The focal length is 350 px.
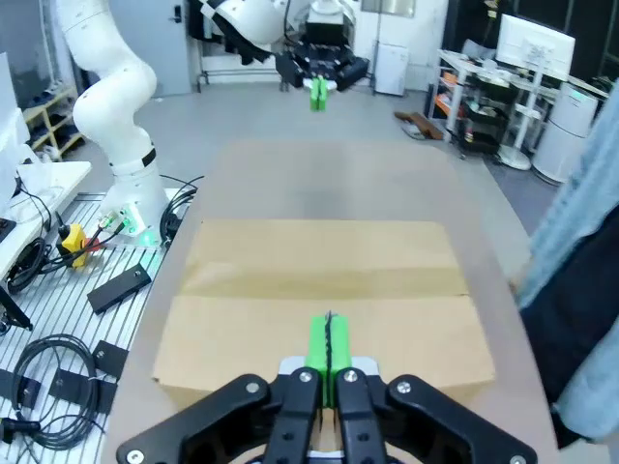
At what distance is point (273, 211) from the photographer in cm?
66.0

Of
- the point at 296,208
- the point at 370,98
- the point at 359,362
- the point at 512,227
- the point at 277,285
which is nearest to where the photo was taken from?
the point at 359,362

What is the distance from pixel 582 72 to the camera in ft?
9.240

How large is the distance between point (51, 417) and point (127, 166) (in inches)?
21.75

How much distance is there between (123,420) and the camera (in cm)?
35.4

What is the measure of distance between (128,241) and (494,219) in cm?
209.8

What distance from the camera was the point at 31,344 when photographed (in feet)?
1.689

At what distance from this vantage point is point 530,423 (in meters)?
0.355

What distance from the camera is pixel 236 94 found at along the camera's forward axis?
11.501ft

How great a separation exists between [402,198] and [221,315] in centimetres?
47.7

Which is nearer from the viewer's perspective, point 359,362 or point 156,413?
point 359,362

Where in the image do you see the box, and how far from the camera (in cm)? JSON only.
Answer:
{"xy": [324, 295], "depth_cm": 39.1}

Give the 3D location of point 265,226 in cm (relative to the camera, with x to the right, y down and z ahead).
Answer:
(-6.2, -2.0, 47.1)

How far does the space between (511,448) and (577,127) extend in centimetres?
303.0

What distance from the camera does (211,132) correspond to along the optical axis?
9.111 feet

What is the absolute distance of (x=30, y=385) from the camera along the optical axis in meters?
0.475

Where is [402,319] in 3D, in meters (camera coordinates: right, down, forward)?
(0.103, 0.087, 0.369)

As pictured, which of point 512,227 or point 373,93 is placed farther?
point 373,93
